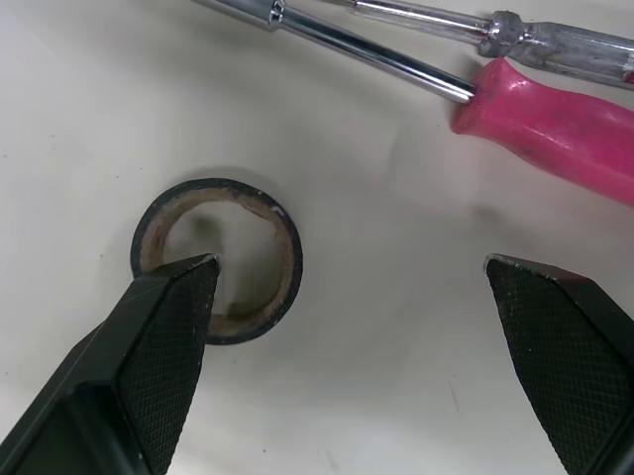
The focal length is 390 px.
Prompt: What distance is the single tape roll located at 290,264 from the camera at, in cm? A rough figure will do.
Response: 10 centimetres

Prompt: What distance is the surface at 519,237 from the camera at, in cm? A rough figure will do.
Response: 11 centimetres

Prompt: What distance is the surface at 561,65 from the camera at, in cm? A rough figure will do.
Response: 11 centimetres

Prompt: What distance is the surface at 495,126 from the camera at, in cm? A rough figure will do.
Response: 10 centimetres

